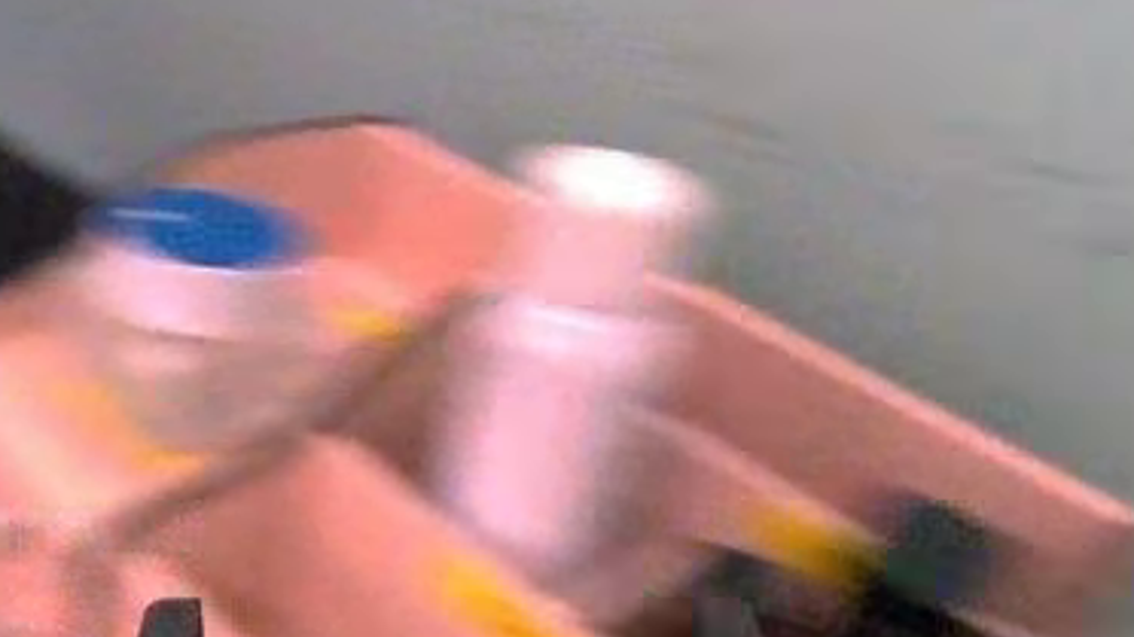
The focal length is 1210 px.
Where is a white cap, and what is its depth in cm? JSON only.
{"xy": [614, 217], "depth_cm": 25.1}
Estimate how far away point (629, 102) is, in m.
0.450
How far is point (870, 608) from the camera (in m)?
0.224
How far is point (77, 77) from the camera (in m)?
0.671
